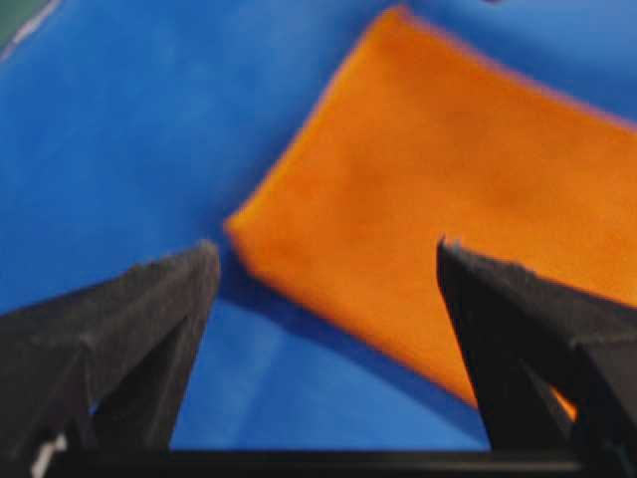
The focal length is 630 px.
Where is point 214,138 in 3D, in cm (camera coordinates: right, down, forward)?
(-3.9, -4.0, 26.4)

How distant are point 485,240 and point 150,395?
16.2cm

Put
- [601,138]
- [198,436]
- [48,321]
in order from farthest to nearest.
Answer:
1. [601,138]
2. [198,436]
3. [48,321]

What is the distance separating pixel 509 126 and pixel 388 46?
0.066 meters

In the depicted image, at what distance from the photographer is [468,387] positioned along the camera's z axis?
0.723 ft

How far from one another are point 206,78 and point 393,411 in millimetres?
162

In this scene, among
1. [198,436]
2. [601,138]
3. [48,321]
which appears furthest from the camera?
[601,138]

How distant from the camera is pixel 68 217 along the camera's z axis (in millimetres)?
243

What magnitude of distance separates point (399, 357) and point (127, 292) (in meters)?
0.139

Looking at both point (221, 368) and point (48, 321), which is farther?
point (221, 368)

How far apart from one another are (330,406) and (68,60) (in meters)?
0.188

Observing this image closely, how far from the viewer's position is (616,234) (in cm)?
25.0

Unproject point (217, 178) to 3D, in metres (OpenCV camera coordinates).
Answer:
(-0.036, -0.023, 0.255)

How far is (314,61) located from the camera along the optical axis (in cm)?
28.7

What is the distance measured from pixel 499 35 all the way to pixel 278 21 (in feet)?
0.344

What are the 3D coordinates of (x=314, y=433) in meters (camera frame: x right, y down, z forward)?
(0.002, 0.066, 0.211)

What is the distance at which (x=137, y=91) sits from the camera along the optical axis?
0.273 meters

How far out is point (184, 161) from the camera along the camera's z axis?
25.8 centimetres

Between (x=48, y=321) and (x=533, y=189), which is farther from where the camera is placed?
(x=533, y=189)

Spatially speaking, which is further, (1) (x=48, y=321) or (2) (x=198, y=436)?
(2) (x=198, y=436)

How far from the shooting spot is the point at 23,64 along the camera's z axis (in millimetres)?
277

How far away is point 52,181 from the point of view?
0.822 ft

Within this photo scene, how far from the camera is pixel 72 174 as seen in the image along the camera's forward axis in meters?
0.252
